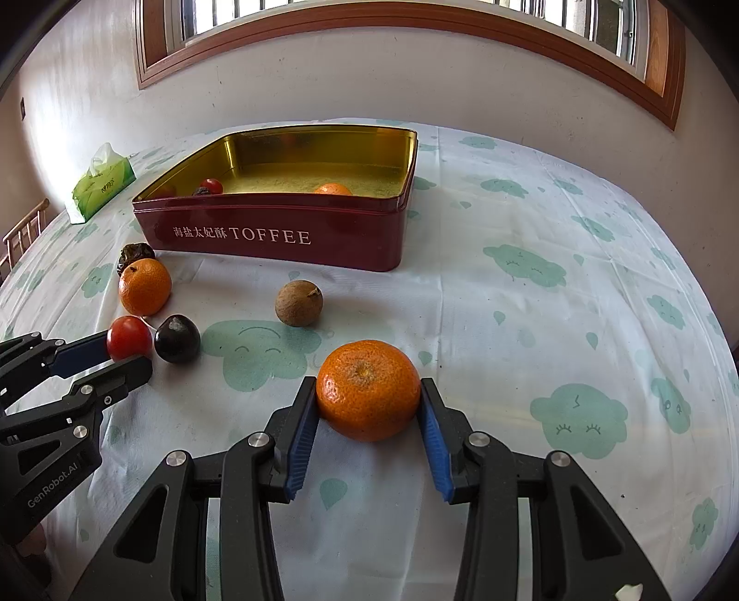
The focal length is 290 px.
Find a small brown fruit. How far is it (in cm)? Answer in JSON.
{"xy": [299, 303], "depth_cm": 13.9}
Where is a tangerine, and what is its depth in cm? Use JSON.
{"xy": [368, 387], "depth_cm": 9.9}
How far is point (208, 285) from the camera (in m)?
0.173
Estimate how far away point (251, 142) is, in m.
0.284
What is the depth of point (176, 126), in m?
0.601
